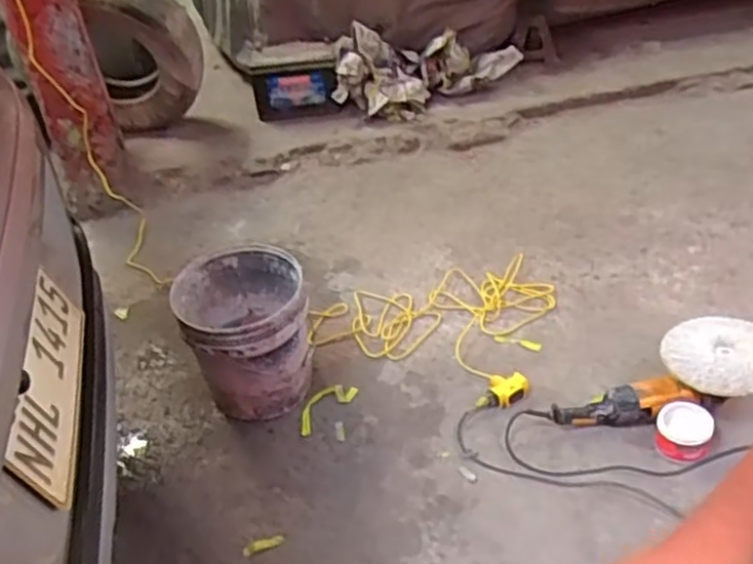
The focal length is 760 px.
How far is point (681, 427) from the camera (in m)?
1.525
